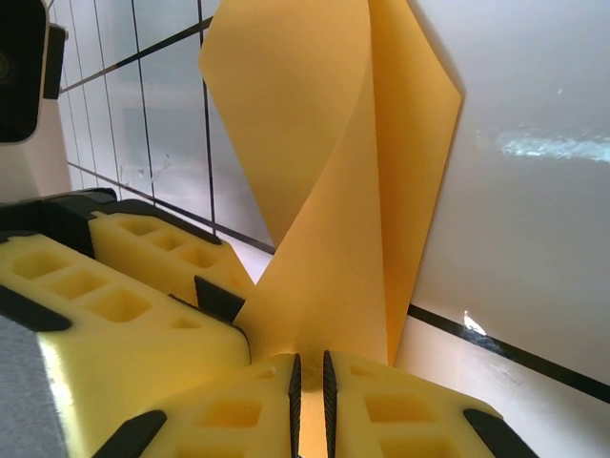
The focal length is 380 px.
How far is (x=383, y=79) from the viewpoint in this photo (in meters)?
0.105

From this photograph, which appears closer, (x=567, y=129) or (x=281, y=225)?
(x=567, y=129)

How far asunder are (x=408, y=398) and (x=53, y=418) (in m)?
0.070

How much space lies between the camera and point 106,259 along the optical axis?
10.9 centimetres

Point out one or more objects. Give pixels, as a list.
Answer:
- paper [324,172]

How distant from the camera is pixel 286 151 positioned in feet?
0.481

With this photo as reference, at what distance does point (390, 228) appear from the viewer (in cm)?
11.3

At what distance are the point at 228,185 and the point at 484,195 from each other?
12.9 centimetres

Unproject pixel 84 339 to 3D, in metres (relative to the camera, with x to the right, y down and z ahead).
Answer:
(-0.042, 0.020, 0.071)

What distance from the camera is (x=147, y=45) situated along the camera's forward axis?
0.241 meters

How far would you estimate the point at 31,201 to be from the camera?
0.116m

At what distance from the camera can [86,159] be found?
466 mm

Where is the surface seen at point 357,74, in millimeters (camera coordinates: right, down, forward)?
(16, -47, 113)

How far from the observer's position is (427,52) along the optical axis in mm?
94

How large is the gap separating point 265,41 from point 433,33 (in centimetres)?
7.3

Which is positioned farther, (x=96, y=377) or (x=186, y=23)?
(x=186, y=23)

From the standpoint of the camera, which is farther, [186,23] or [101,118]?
[101,118]
